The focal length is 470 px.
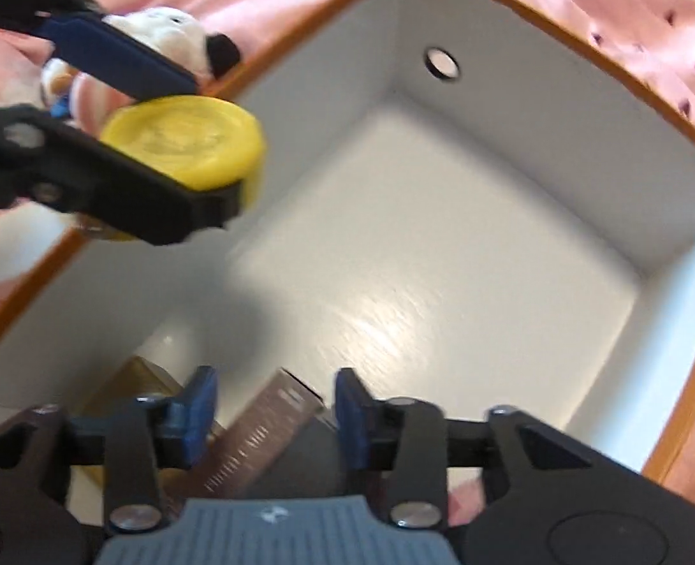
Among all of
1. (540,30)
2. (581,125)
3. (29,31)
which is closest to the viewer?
(29,31)

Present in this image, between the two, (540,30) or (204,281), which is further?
(204,281)

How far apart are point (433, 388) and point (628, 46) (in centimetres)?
30.3

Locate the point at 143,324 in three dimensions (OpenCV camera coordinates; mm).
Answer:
(-103, 22, 228)

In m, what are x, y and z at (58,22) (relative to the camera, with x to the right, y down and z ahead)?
(-0.081, -0.076, 0.105)

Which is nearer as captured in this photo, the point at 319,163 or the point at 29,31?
the point at 29,31

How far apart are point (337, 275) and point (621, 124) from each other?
0.555 feet

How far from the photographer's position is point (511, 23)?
195 mm

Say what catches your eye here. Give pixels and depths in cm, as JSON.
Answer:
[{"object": "brown-pink carton", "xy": [260, 435], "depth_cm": 17.4}, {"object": "plush toy", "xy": [171, 27], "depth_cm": 24.0}, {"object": "tape measure", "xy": [183, 142], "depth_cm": 12.0}]

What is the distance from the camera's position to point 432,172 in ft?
0.918

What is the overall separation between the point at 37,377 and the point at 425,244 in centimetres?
20.9

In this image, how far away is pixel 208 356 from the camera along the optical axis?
0.799 feet

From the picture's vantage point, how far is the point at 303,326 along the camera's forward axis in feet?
0.820

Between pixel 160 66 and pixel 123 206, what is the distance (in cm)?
6.4

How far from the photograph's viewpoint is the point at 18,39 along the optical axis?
0.288 metres

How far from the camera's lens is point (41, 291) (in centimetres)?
14.6

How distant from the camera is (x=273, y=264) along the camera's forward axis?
0.852 feet

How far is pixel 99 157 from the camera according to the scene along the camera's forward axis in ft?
0.276
